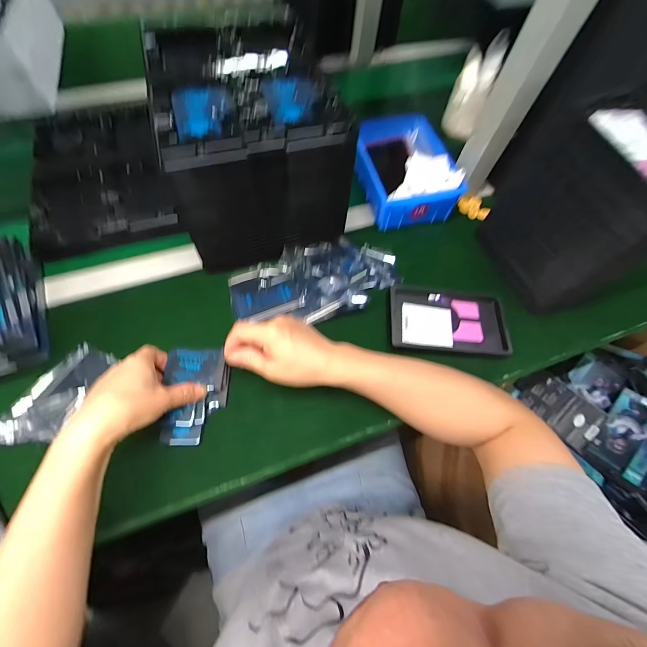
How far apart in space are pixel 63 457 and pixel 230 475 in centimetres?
15.5

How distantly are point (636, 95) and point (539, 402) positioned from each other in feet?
1.703

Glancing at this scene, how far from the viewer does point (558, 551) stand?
0.218 meters

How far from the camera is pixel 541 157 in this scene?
0.395 meters

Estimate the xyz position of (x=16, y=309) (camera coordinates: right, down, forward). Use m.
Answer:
(-0.360, -0.016, 0.366)

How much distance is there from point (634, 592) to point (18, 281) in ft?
2.112

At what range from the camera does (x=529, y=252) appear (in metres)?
0.421

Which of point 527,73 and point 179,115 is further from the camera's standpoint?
point 527,73

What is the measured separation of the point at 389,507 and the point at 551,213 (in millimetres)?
490

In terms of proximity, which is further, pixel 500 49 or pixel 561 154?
pixel 500 49

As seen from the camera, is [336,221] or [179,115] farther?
[336,221]

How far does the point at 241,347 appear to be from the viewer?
1.099ft

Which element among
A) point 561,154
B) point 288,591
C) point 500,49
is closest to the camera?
point 288,591

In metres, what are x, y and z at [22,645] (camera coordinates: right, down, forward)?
(-0.210, 0.225, 0.218)

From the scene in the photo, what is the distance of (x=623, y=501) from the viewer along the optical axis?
22.50 inches

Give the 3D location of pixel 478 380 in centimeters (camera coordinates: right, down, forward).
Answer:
(17.5, 6.5, 35.2)

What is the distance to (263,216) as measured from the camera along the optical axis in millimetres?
384

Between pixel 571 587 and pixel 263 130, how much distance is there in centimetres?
44.0

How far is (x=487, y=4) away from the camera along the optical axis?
0.795 metres

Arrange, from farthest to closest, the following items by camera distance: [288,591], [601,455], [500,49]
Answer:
[601,455]
[500,49]
[288,591]

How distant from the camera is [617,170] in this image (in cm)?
30.6

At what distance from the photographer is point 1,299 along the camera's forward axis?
0.353 metres

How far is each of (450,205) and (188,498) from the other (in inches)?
21.03
